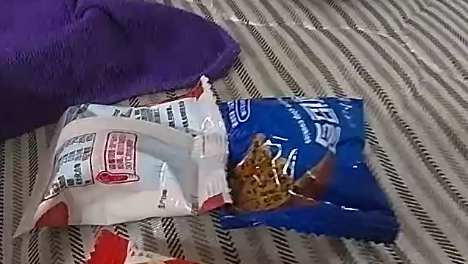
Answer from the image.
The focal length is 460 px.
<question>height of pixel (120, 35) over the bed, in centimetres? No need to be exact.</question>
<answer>It's 3 cm up.</answer>
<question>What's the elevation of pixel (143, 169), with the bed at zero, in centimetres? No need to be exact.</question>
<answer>It's 2 cm up.</answer>
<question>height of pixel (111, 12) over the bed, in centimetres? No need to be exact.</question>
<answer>Its height is 3 cm.</answer>
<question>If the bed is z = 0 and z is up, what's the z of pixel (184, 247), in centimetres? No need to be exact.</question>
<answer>It's 0 cm up.</answer>
